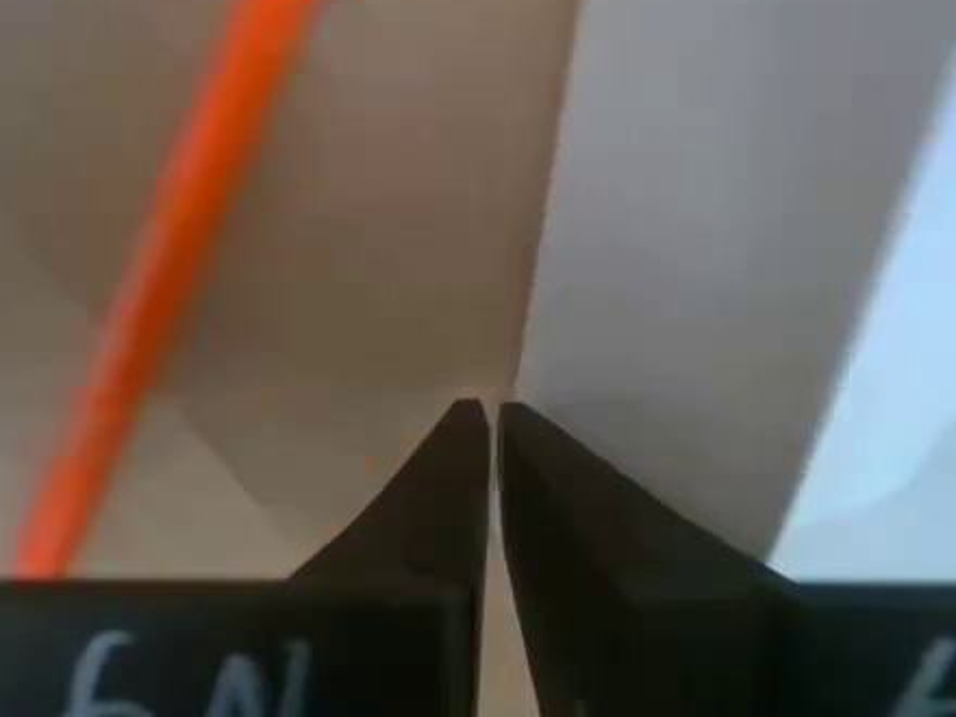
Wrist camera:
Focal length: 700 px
> The orange pencil at (277, 7): offset from the fingertips, in the hand frame (centimeters)?
To get to the orange pencil at (277, 7): 2.9 cm left, 6.2 cm up and 0.5 cm back.
